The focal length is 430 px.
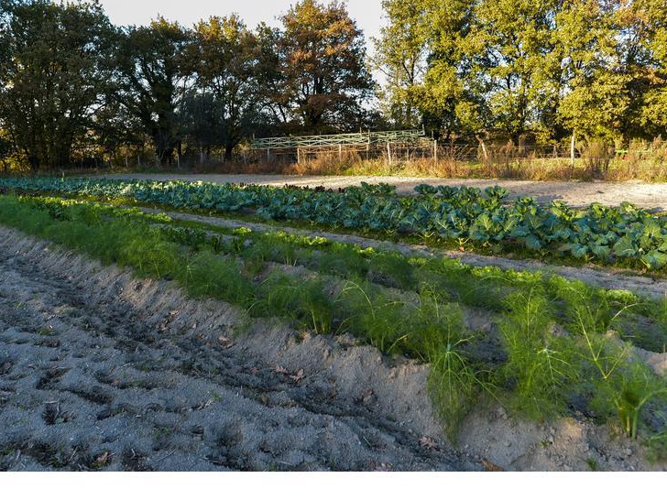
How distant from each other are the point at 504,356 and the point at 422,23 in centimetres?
1725

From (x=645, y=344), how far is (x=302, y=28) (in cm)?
2224

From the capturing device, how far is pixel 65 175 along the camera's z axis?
25.5 metres

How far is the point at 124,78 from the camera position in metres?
29.5

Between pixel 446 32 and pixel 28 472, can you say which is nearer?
pixel 28 472

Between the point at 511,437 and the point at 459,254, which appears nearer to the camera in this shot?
the point at 511,437

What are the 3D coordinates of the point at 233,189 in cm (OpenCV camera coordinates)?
(-252, -154, 1070)

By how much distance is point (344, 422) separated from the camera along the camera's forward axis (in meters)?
2.14

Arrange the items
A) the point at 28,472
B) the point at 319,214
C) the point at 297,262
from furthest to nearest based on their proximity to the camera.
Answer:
the point at 319,214
the point at 297,262
the point at 28,472

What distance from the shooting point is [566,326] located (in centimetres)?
253

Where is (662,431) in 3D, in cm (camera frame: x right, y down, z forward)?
(135, 74, 177)

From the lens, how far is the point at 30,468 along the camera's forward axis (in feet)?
5.98

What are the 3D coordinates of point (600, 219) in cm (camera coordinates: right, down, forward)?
(328, -38, 524)

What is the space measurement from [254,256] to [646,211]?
19.4 feet

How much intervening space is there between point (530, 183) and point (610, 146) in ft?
13.4

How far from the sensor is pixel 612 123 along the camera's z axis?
16584 mm

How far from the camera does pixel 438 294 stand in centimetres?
300

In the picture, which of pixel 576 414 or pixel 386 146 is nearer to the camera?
pixel 576 414

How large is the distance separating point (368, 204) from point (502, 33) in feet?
40.2

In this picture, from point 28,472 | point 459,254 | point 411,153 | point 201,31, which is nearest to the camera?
point 28,472

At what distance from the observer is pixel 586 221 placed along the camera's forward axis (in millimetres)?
5101

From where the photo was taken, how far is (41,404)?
2.23 meters

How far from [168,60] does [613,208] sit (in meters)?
31.6
